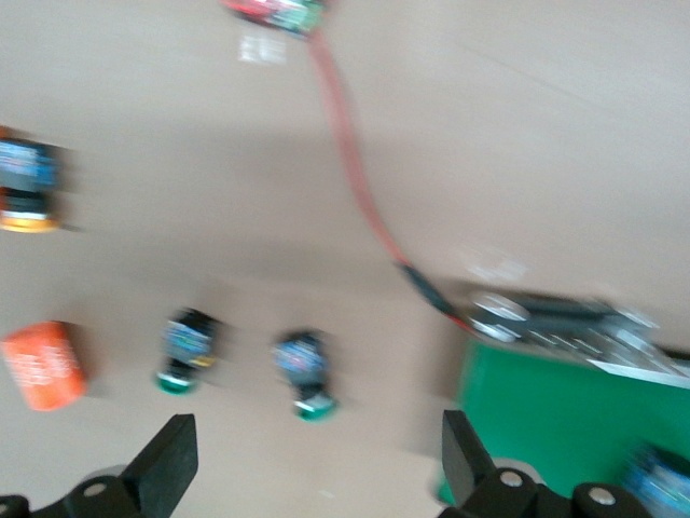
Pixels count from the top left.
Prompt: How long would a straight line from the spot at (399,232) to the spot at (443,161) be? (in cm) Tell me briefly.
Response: Going straight from the spot at (399,232) to the spot at (443,161) covers 6.5 centimeters.

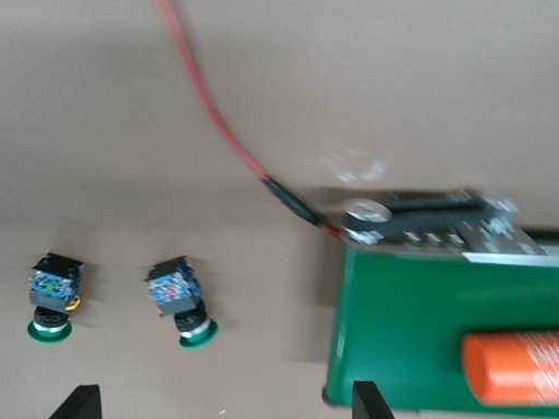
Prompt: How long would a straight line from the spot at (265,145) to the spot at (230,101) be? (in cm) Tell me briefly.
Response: Going straight from the spot at (265,145) to the spot at (230,101) covers 4.2 centimeters.

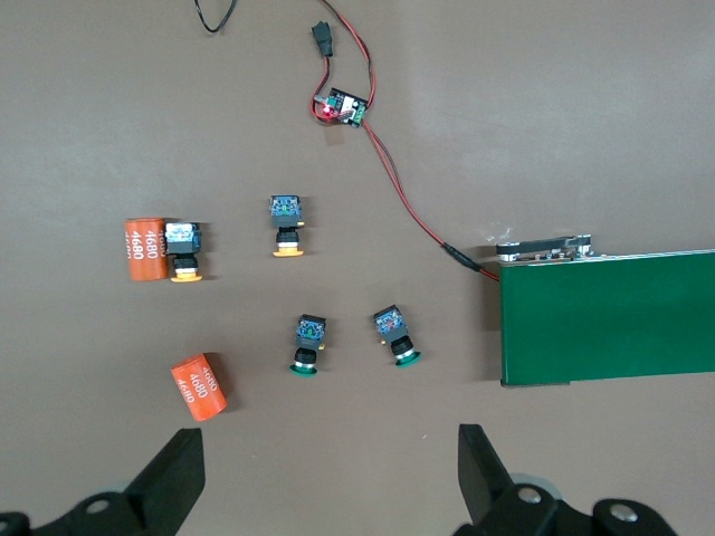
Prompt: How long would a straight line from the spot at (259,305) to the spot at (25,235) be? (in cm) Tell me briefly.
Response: Going straight from the spot at (259,305) to the spot at (25,235) covers 33.3 centimeters.

